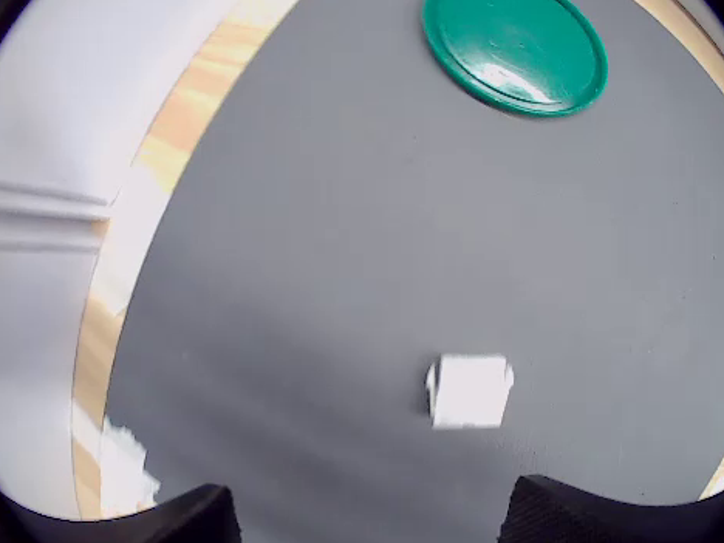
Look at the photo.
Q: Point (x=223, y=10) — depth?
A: approx. 6 in
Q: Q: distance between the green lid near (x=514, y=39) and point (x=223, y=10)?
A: approx. 5 in
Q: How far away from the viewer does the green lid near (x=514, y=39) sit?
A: approx. 6 in
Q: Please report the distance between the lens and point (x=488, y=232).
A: approx. 6 in
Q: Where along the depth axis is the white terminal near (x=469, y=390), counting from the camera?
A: approx. 6 in
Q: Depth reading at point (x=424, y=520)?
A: approx. 6 in
